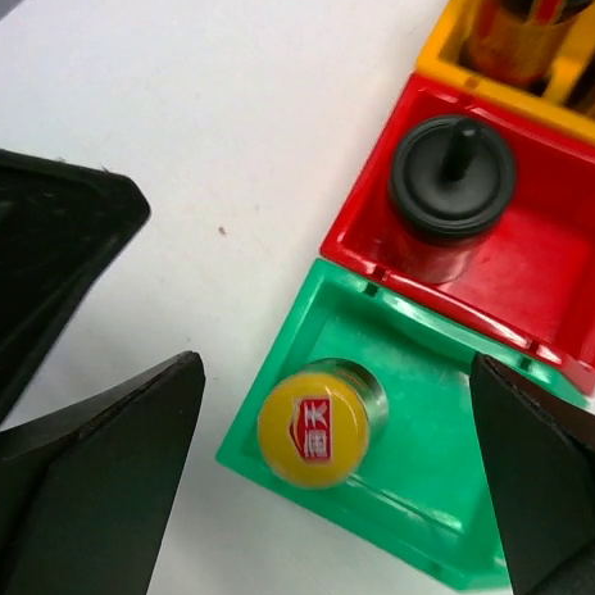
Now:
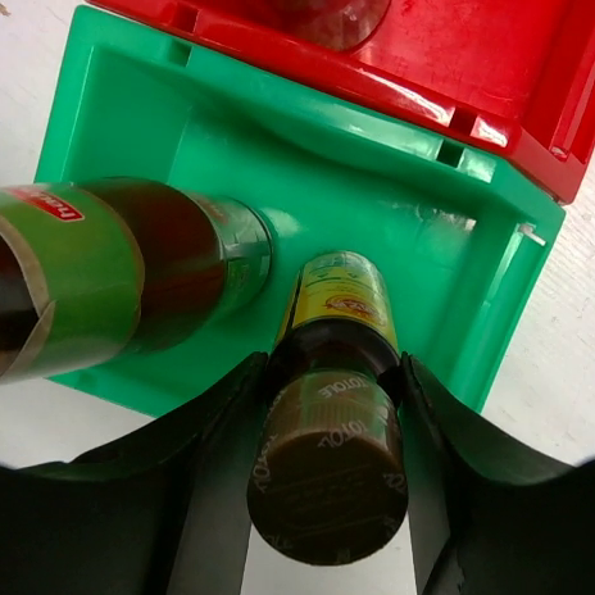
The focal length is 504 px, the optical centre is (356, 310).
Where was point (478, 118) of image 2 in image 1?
[541, 345]
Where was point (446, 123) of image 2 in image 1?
[525, 347]
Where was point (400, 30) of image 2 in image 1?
[479, 273]
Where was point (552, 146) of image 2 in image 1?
[580, 361]
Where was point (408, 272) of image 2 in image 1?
[474, 432]
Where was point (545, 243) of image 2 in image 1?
hidden
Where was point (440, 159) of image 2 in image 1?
[519, 366]
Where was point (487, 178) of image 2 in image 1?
[547, 380]
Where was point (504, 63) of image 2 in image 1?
[544, 300]
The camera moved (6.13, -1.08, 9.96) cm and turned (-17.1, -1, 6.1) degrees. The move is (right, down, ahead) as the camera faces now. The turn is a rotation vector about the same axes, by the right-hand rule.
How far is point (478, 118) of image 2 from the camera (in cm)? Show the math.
Match in image 1: (541, 345)
Lens distortion: small
With the camera's turn undone = (541, 345) rotated by (17.1, 1, -6.1) degrees = (551, 171)
Shift in x = 551 − 478 = 73 px
Pixels from centre = 551 − 356 = 195 px
Depth = (focal length × move right − pixels from centre × move ahead) / shift = (504 × 6.13 − 195 × 9.96) / 73 = (3089.52 − 1942.2) / 73 = 1147.32 / 73 = 15.7 cm
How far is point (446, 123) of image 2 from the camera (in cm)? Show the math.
Match in image 1: (525, 347)
Lens distortion: small
With the camera's turn undone = (525, 347) rotated by (17.1, 1, -6.1) degrees = (535, 175)
Shift in x = 535 − 446 = 89 px
Pixels from centre = 535 − 356 = 179 px
Depth = (focal length × move right − pixels from centre × move ahead) / shift = (504 × 6.13 − 179 × 9.96) / 89 = (3089.52 − 1782.84) / 89 = 1306.68 / 89 = 14.7 cm
